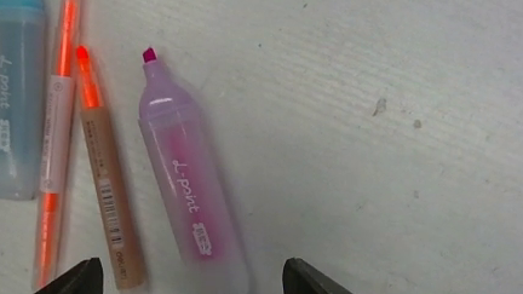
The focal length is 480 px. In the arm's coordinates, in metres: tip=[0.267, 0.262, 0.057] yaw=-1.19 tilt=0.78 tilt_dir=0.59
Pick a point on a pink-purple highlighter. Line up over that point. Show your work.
Pink-purple highlighter: at (189, 184)
Spot straight below the gripper: (211, 227)
Offset right in the image ≈ -0.009 m
Offset up in the image ≈ 0.016 m
Image right, in the arm's axes = (cos(yaw), sin(yaw)) = (cos(-1.19), sin(-1.19)) = (0.372, -0.928)
Image up, in the arm's axes = (-sin(yaw), cos(yaw)) = (0.928, 0.372)
Move = offset right × image right + offset up × image up = -0.009 × (0.372, -0.928) + 0.016 × (0.928, 0.372) = (0.012, 0.014) m
Target = tip + move = (0.267, 0.262) + (0.012, 0.014) = (0.279, 0.276) m
Distance to move = √(0.012² + 0.014²) = 0.018 m
Already lined up (within 0.02 m)? 0.018 < 0.02, so yes
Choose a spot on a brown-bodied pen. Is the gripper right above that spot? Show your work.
Brown-bodied pen: at (109, 184)
Spot straight below the gripper: (211, 227)
Offset right in the image ≈ -0.043 m
Offset up in the image ≈ 0.015 m
Image right, in the arm's axes = (cos(yaw), sin(yaw)) = (cos(-1.19), sin(-1.19)) = (0.372, -0.928)
Image up, in the arm's axes = (-sin(yaw), cos(yaw)) = (0.928, 0.372)
Move = offset right × image right + offset up × image up = -0.043 × (0.372, -0.928) + 0.015 × (0.928, 0.372) = (-0.002, 0.045) m
Target = tip + move = (0.267, 0.262) + (-0.002, 0.045) = (0.265, 0.307) m
Distance to move = √((-0.002)² + 0.045²) = 0.045 m
Lined up (within 0.02 m)? 0.045 ≥ 0.02, so no
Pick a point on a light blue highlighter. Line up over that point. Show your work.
Light blue highlighter: at (17, 75)
Spot straight below the gripper: (211, 227)
Offset right in the image ≈ -0.079 m
Offset up in the image ≈ 0.059 m
Image right, in the arm's axes = (cos(yaw), sin(yaw)) = (cos(-1.19), sin(-1.19)) = (0.372, -0.928)
Image up, in the arm's axes = (-sin(yaw), cos(yaw)) = (0.928, 0.372)
Move = offset right × image right + offset up × image up = -0.079 × (0.372, -0.928) + 0.059 × (0.928, 0.372) = (0.025, 0.095) m
Target = tip + move = (0.267, 0.262) + (0.025, 0.095) = (0.292, 0.357) m
Distance to move = √(0.025² + 0.095²) = 0.098 m
Already lined up (within 0.02 m)? 0.098 ≥ 0.02, so no
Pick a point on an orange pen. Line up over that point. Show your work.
Orange pen: at (57, 134)
Spot straight below the gripper: (211, 227)
Offset right in the image ≈ -0.065 m
Offset up in the image ≈ 0.036 m
Image right, in the arm's axes = (cos(yaw), sin(yaw)) = (cos(-1.19), sin(-1.19)) = (0.372, -0.928)
Image up, in the arm's axes = (-sin(yaw), cos(yaw)) = (0.928, 0.372)
Move = offset right × image right + offset up × image up = -0.065 × (0.372, -0.928) + 0.036 × (0.928, 0.372) = (0.009, 0.074) m
Target = tip + move = (0.267, 0.262) + (0.009, 0.074) = (0.276, 0.336) m
Distance to move = √(0.009² + 0.074²) = 0.075 m
Already lined up (within 0.02 m)? 0.075 ≥ 0.02, so no
